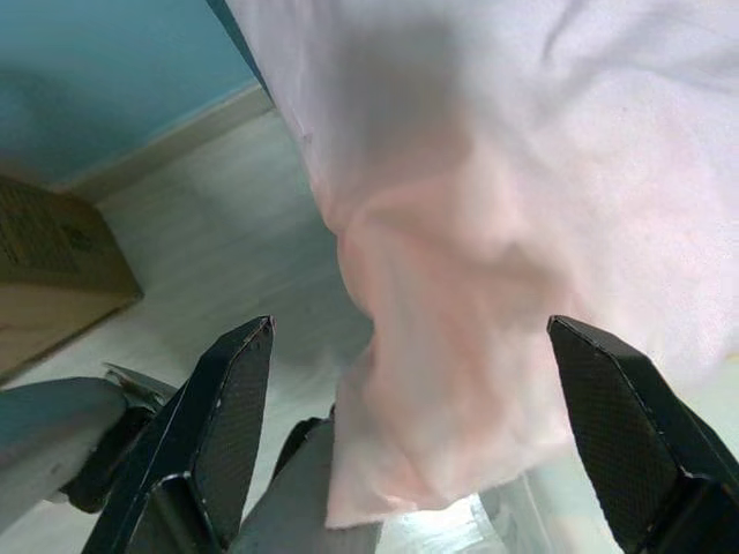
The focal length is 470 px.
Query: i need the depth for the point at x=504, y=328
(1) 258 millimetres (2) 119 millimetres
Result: 2
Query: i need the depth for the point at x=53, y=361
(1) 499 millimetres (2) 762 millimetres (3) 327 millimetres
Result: 2
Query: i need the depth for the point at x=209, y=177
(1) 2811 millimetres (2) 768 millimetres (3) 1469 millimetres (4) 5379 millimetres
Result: 2
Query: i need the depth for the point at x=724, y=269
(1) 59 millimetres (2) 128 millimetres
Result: 2
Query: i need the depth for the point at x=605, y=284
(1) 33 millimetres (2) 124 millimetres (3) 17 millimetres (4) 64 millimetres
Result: 2
